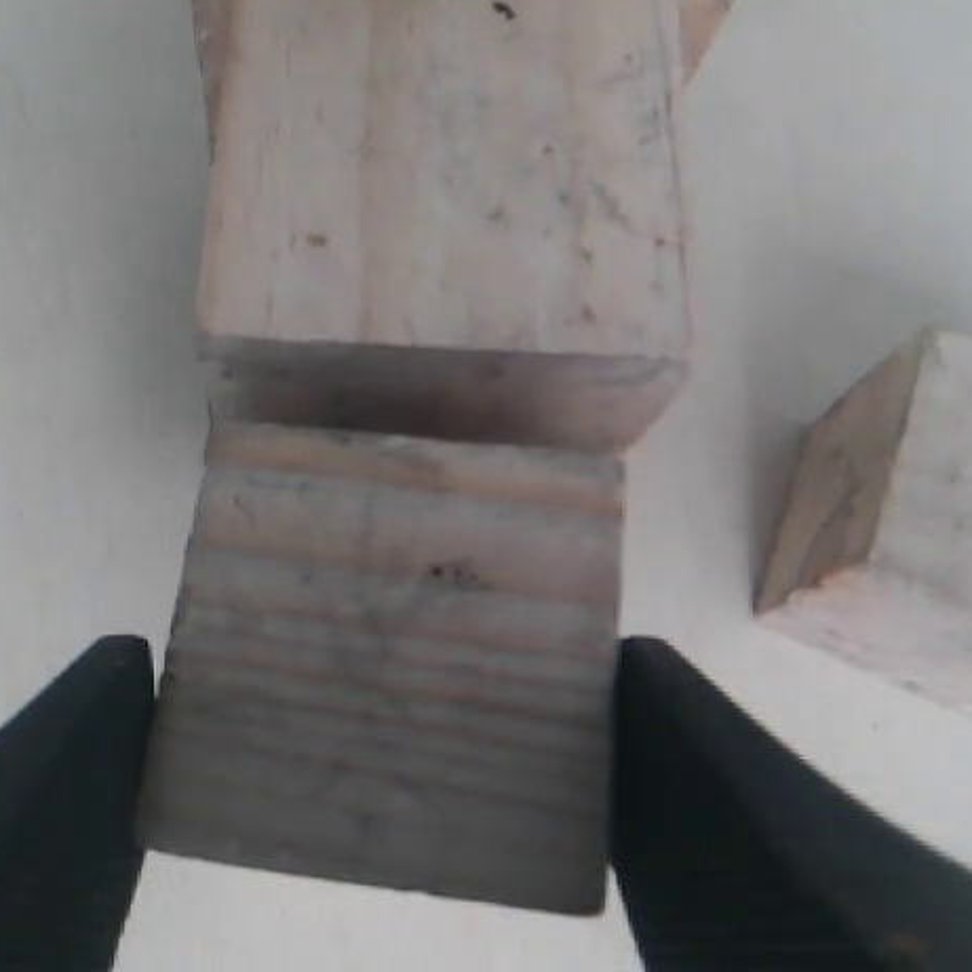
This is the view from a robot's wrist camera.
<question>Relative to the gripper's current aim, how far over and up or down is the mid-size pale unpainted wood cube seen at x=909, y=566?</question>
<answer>Right 0.071 meters, up 0.006 meters</answer>
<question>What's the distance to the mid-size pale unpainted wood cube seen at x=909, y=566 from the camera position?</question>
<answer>0.137 meters</answer>
